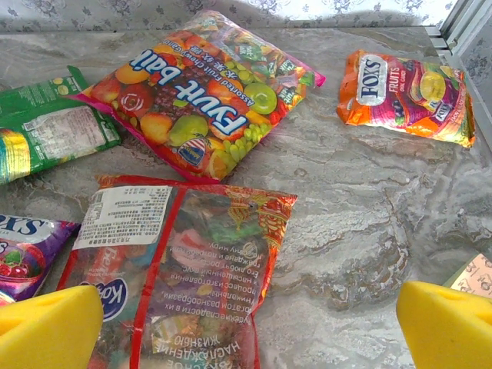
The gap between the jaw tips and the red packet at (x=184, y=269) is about 0.17 m.
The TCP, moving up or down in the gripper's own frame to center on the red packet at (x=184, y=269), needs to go 0.10 m down.
